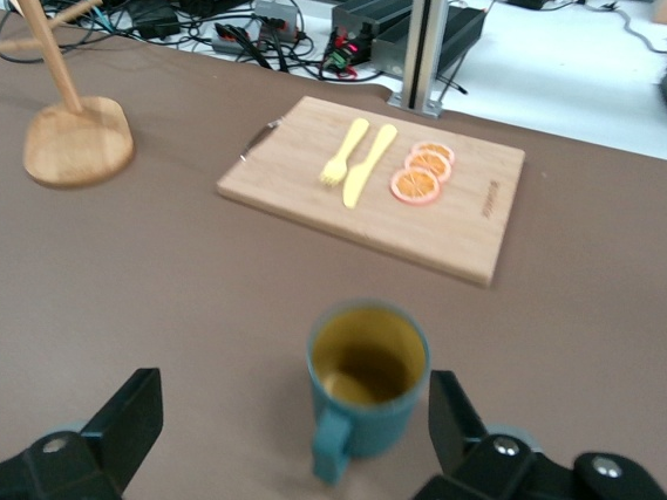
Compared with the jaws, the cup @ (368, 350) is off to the right.
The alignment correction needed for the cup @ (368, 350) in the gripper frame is 4.5 cm to the right and 5.4 cm down.
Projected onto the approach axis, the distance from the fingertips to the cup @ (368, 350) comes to 18.8 cm.
